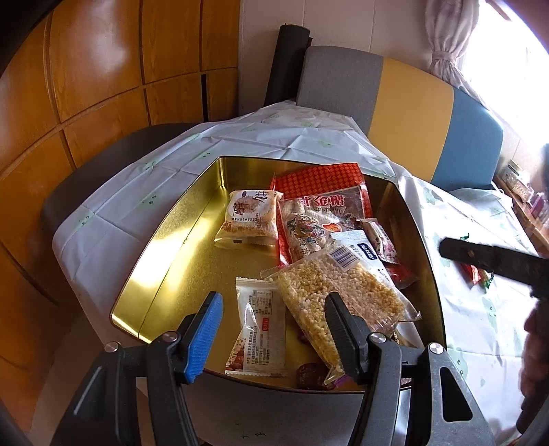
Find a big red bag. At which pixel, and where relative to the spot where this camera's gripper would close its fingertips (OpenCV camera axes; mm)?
(322, 205), offset (65, -80, 139)

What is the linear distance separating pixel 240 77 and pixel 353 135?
3.554ft

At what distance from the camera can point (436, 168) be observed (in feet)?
2.418

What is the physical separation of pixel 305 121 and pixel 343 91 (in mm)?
381

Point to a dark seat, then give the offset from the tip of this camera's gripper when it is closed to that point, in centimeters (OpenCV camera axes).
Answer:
(102, 154), offset (-56.8, -32.0, 35.9)

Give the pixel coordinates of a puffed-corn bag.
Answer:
(342,295)

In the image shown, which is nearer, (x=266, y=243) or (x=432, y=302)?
(x=432, y=302)

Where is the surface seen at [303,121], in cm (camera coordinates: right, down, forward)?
(10.0, -38.5, 60.7)

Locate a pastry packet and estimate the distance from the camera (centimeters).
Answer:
[252,216], 24.7 centimeters

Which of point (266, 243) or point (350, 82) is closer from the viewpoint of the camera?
point (266, 243)

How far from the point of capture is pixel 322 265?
175mm

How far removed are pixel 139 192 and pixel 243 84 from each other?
1252 mm

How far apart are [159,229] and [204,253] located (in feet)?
0.207

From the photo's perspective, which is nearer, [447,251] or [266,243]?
[447,251]

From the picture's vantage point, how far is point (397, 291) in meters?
0.142

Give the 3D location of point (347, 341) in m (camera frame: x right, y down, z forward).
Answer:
(0.030, 0.041, 0.074)

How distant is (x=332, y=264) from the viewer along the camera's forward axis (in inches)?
6.83

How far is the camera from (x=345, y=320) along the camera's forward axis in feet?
0.276

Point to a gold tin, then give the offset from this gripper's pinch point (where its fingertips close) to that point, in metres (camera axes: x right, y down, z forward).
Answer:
(164,241), offset (-0.115, -0.033, 0.074)

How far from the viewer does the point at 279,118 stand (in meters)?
0.613

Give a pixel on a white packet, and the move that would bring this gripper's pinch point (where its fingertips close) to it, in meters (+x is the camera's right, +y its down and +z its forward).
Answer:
(261, 329), offset (-0.009, 0.040, 0.035)

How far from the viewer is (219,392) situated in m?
0.140

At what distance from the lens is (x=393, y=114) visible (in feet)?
2.329
